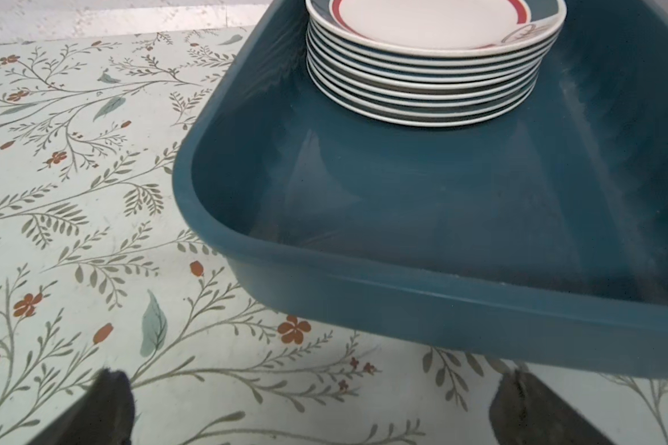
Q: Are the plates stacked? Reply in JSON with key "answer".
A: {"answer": "yes"}
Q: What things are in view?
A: A stack of plates, a dark blue-green plastic bin, a floral tablecloth and the dark tips of a gripper are in view.
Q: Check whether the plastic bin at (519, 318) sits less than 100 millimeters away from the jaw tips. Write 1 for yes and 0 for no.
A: 1
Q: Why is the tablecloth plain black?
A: The tablecloth isn't plain black; it is pale with a floral pattern.
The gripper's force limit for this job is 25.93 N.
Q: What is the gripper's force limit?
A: The gripper's force limit is 25.93 N.
